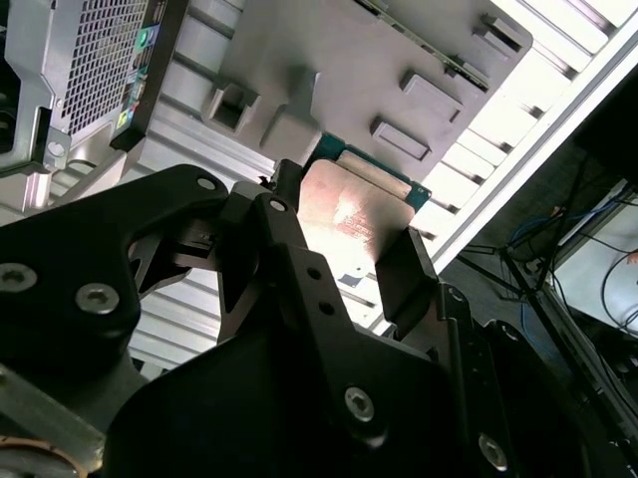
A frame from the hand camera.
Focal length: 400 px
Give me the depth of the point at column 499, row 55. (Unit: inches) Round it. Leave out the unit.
13
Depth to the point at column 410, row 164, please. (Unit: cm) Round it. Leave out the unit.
39
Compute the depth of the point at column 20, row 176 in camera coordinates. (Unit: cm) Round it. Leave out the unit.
22
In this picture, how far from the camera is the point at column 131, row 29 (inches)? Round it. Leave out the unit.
10
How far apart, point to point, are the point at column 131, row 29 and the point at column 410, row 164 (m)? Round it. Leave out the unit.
0.26
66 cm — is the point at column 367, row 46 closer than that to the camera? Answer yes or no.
Yes.
